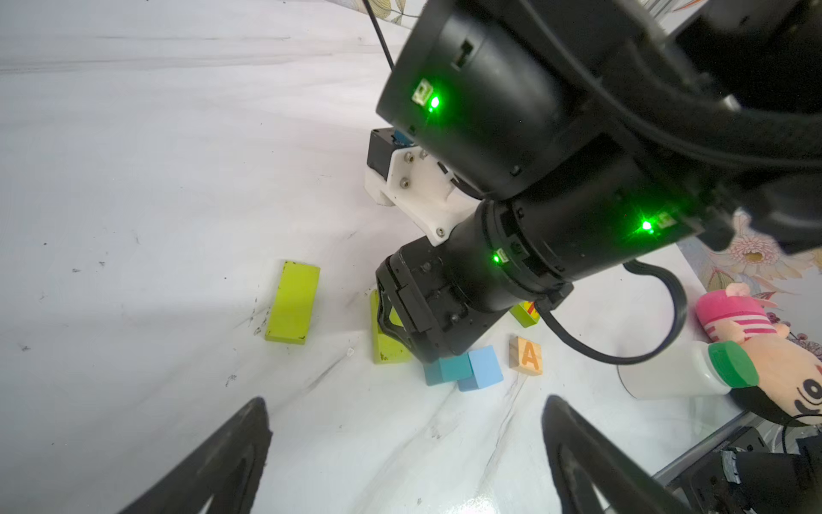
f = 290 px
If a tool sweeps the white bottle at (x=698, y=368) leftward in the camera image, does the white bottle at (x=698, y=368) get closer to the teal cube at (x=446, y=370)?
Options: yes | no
yes
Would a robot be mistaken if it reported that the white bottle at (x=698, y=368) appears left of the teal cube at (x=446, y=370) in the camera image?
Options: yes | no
yes
